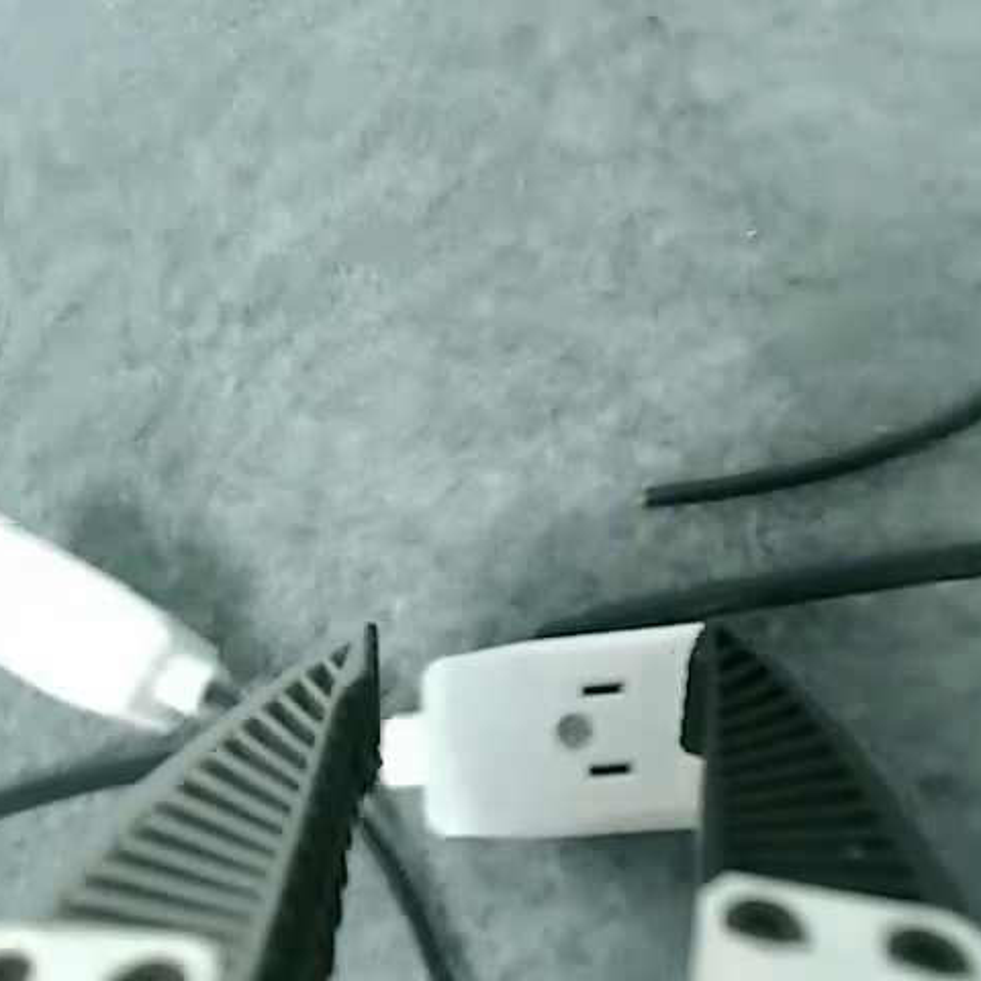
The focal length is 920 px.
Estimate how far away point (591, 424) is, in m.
0.18
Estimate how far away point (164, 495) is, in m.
0.20
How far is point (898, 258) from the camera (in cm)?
17.7
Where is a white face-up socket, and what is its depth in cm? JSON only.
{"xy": [563, 732], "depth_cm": 14.1}
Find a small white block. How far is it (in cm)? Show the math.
Location: (54, 620)
Edges: (37, 688), (102, 572)
Size in pixels = sqrt((102 - 37)^2 + (688 - 572)^2) = 133 px
Physical size: about 2.3 cm
Distance = focal length * physical size / size in pixels = 920 * 2.3 / 133 = 15.9 cm
